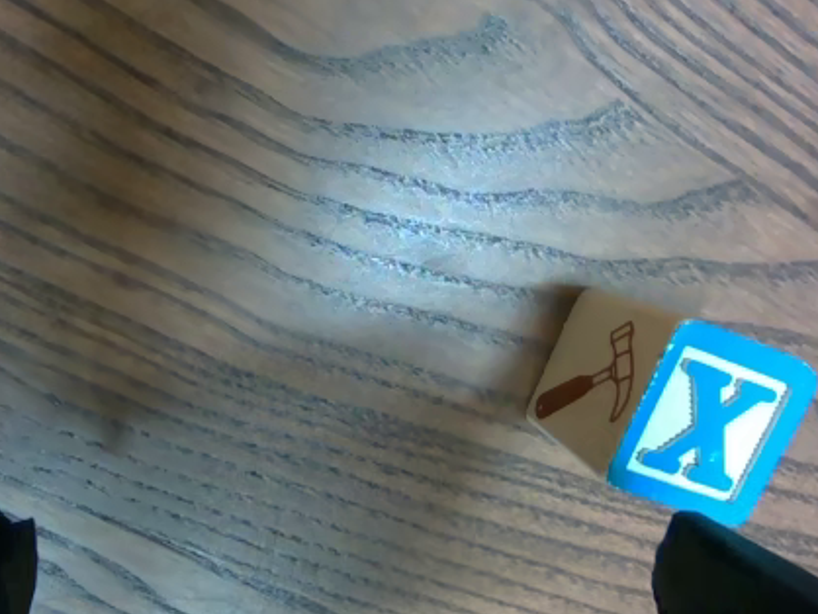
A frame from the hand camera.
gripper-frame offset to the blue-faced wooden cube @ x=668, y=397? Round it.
right 6 cm, up 2 cm, forward 2 cm
